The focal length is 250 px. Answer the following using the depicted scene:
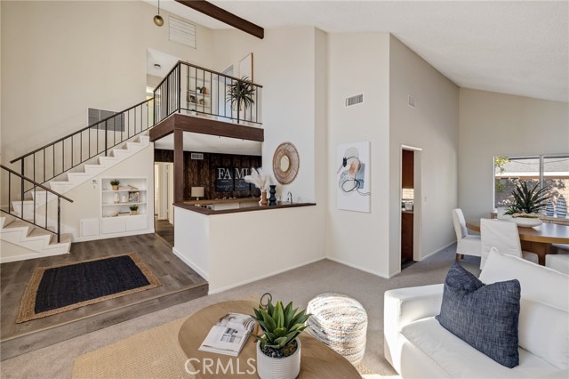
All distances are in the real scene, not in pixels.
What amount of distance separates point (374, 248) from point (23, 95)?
788cm

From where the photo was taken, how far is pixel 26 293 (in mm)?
2961

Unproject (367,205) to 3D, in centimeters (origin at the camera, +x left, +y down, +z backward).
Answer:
(-135, 25, -404)

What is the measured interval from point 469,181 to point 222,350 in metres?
6.63

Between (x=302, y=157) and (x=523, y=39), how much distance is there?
10.6ft

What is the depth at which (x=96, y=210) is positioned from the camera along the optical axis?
5691 mm

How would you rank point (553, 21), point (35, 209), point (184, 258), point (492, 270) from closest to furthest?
point (492, 270), point (553, 21), point (184, 258), point (35, 209)

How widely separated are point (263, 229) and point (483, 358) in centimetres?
285

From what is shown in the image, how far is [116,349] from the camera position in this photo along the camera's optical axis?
7.02 ft

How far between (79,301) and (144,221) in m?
3.75

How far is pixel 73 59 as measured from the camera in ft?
19.6

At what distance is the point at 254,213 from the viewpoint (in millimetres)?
3725

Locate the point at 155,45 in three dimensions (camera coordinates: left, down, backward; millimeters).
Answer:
(3665, -4068, -7070)

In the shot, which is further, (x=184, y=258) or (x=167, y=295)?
(x=184, y=258)

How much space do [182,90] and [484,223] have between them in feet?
26.8

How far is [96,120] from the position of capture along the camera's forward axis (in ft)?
20.6

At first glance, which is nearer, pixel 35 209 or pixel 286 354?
pixel 286 354

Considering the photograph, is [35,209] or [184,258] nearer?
[184,258]

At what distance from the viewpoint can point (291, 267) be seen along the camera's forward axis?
417 centimetres

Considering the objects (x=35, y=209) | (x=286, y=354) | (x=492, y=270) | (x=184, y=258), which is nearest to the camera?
(x=286, y=354)

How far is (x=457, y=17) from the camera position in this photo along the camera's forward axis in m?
2.86

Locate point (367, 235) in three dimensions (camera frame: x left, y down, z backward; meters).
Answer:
(-1.37, 0.75, -4.10)

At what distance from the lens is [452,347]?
60.5 inches
